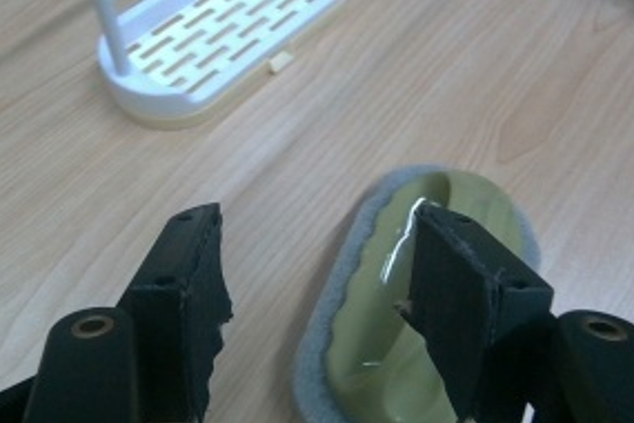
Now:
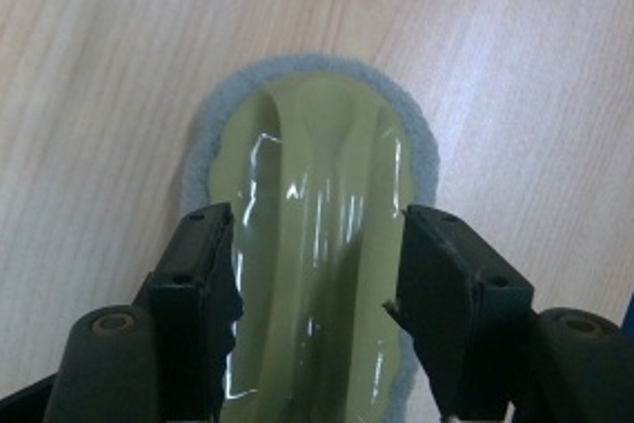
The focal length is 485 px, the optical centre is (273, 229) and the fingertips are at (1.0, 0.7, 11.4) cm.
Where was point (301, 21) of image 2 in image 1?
[450, 161]
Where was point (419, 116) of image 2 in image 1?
[530, 230]
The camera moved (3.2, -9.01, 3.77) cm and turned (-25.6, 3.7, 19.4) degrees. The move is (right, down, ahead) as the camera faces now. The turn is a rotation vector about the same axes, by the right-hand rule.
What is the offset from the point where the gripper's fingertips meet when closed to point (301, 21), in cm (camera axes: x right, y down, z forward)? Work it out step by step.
In image 1: (450, 161)
Lens distortion: small
With the camera's turn undone = (450, 161) rotated by (25.6, -3.7, -19.4) degrees = (369, -151)
Parallax in y = -151 - 21 = -172 px
Pixels from centre = -151 - 229 = -380 px
Depth = (focal length × move down - pixels from centre × move ahead) / parallax = (485 × (-9.01) - (-380) × 3.77) / (-172) = (-4369.85 - (-1432.6)) / (-172) = -2937.25 / (-172) = 17.1 cm
Right of the camera = (x - centre x) × depth / focal length = (301 - 273) × 17.1 / 485 = 1.0 cm
Down from the camera = (y - centre y) × depth / focal length = (21 - 229) × 17.1 / 485 = -7.3 cm
Offset = (right, down, depth) - fingertips = (1.0, -7.3, 17.1) - (1.0, 0.7, 11.4) = (0.0, -8.0, 5.7) cm
Between the fingers? no
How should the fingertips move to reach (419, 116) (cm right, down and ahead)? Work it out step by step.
In image 1: (530, 230)
Lens distortion: small
With the camera's turn undone = (530, 230) rotated by (25.6, -3.7, -19.4) degrees = (471, -90)
Parallax in y = -90 - 116 = -206 px
Pixels from centre = -90 - 229 = -319 px
Depth = (focal length × move down - pixels from centre × move ahead) / parallax = (485 × (-9.01) - (-319) × 3.77) / (-206) = (-4369.85 - (-1202.63)) / (-206) = -3167.22 / (-206) = 15.4 cm
Right of the camera = (x - centre x) × depth / focal length = (419 - 273) × 15.4 / 485 = 4.6 cm
Down from the camera = (y - centre y) × depth / focal length = (116 - 229) × 15.4 / 485 = -3.6 cm
Offset = (right, down, depth) - fingertips = (4.6, -3.6, 15.4) - (1.0, 0.7, 11.4) = (3.6, -4.3, 4.0) cm
Between the fingers? no
